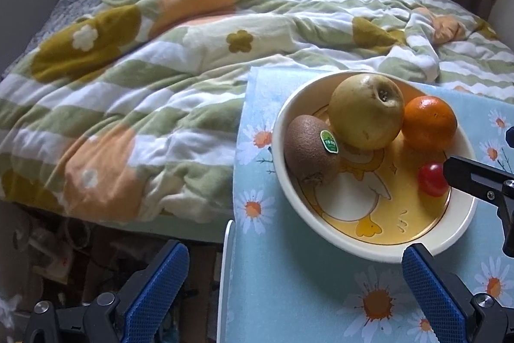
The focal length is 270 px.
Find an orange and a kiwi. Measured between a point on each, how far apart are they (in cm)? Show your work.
Orange: at (428, 127), depth ≈ 22.0 cm
Kiwi: at (311, 159), depth ≈ 20.0 cm
Offset in the image plane ≈ 11.3 cm
Depth offset = 22.0 - 20.0 = 2.0 cm
Distance = √(offset in the image plane² + depth offset²) = √(11.3² + 2.0²) = 11.5 cm
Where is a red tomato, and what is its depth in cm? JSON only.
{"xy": [433, 184], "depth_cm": 21.5}
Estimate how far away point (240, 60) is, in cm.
58.5
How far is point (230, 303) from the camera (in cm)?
17.7
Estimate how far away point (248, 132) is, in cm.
25.8
